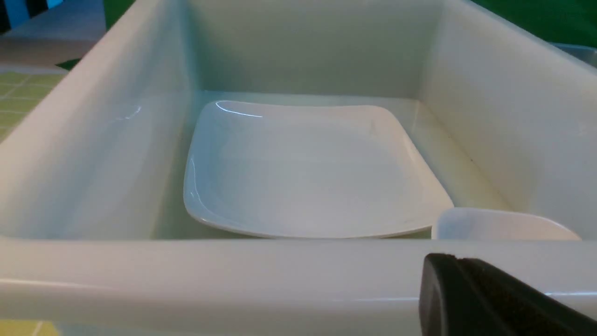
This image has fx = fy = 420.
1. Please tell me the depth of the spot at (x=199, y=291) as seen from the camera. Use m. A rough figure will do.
0.13 metres
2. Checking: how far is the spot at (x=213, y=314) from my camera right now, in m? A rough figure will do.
0.13 metres
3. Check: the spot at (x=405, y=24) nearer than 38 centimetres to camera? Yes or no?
No
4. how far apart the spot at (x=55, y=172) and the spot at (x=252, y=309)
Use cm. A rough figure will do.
13 centimetres
